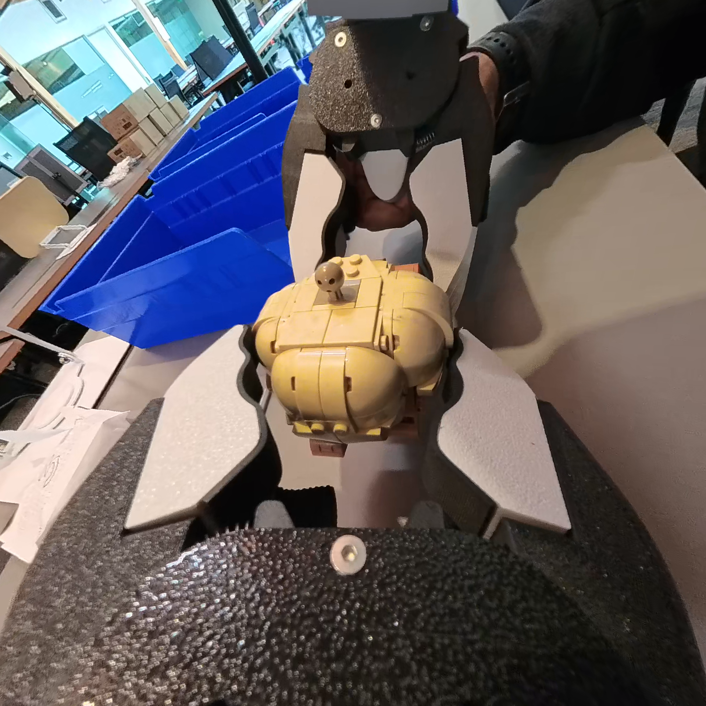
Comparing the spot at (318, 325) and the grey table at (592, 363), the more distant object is the grey table at (592, 363).
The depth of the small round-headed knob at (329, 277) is 100 mm.
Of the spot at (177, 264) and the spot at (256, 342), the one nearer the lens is the spot at (256, 342).
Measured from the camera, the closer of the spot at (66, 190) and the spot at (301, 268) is the spot at (301, 268).
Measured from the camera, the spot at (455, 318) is 210 mm away.
